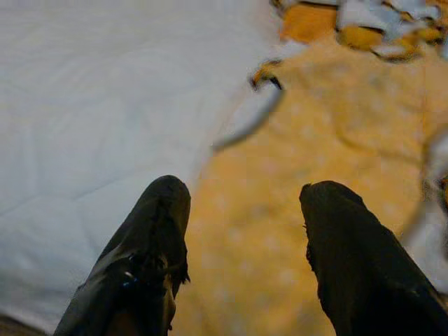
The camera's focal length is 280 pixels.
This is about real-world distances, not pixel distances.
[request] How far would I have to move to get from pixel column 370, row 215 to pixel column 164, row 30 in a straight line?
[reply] 43.9cm or so.
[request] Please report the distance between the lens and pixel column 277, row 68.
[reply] Pixel column 277, row 68 sits about 30.8cm away.
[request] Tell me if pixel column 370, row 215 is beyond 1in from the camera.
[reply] yes
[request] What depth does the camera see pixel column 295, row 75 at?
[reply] Approximately 30.2cm.
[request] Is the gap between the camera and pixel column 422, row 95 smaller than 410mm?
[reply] yes
